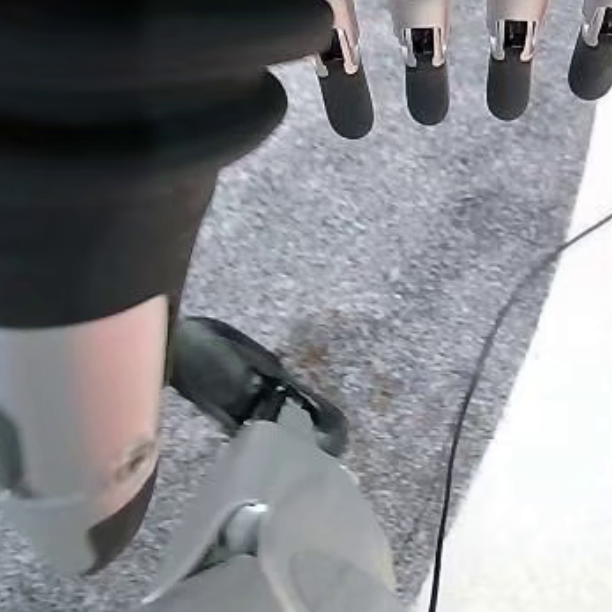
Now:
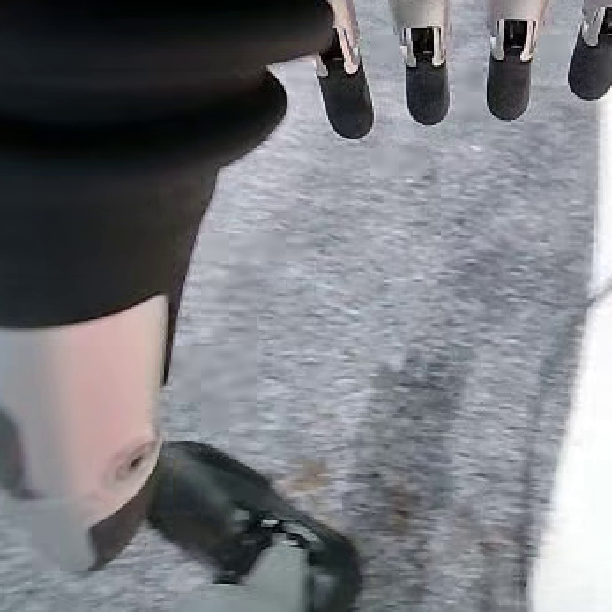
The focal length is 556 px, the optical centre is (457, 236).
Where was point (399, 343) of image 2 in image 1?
[399, 257]
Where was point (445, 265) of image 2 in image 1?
[446, 197]
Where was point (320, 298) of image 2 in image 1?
[333, 210]
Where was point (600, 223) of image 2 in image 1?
[585, 178]
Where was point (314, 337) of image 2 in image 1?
[326, 243]
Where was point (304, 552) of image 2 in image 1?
[308, 414]
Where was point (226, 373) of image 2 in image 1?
[247, 263]
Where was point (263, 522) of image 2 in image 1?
[276, 387]
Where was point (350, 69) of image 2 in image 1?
on the gripper
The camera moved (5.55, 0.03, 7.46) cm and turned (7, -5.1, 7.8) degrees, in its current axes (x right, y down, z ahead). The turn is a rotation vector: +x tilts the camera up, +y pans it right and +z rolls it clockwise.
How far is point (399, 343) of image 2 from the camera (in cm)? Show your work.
In image 1: (399, 257)
Lens distortion: small
With the camera's turn undone = (399, 257) rotated by (-7, 5.1, -7.8) degrees = (456, 330)
Parallax in x = 456 - 399 = 57 px
Pixels from centre = 456 - 457 = -1 px
Depth = (focal length × move right - pixels from centre × move ahead) / parallax = (556 × 5.55 - (-1) × 7.46) / 57 = (3085.8 - (-7.46)) / 57 = 3093.26 / 57 = 54.3 cm
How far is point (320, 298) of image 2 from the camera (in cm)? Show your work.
In image 1: (333, 210)
Lens distortion: small
With the camera's turn undone = (333, 210) rotated by (-7, 5.1, -7.8) degrees = (386, 291)
Parallax in x = 386 - 320 = 66 px
Pixels from centre = 386 - 457 = -71 px
Depth = (focal length × move right - pixels from centre × move ahead) / parallax = (556 × 5.55 - (-71) × 7.46) / 66 = (3085.8 - (-529.66)) / 66 = 3615.46 / 66 = 54.8 cm
